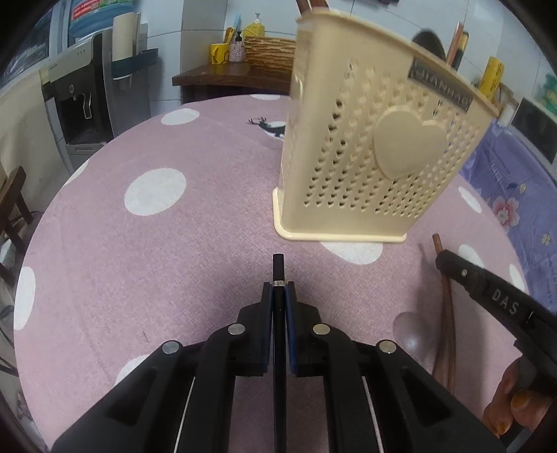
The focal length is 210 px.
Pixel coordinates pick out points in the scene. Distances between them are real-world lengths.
1. How far do you reckon the point at <253, 236> is from the point at <259, 124>?
20.9 cm
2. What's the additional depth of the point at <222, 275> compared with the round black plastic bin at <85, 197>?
Not in view
3. Any cream perforated utensil holder in view?
Yes
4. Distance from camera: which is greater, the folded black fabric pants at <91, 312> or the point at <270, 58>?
Folded black fabric pants not visible
